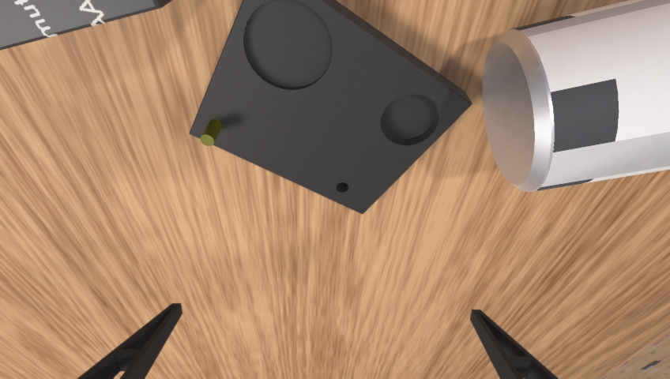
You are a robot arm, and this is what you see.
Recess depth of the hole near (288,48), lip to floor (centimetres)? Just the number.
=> 0.3
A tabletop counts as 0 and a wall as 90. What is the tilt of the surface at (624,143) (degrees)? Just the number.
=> 4
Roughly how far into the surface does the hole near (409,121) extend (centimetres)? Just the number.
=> 0.7
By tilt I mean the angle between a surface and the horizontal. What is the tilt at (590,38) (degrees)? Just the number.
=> 69
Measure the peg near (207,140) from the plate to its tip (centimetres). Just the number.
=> 1.6
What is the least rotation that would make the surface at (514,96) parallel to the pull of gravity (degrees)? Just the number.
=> 0
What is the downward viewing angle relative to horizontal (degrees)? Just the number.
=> 48
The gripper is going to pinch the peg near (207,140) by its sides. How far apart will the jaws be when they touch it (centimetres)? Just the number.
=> 0.7
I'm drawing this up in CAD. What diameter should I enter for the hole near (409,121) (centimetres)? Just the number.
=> 3.2
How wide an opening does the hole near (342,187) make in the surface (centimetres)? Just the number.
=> 0.8
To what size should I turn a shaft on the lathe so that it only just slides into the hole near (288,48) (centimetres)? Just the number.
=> 4.2
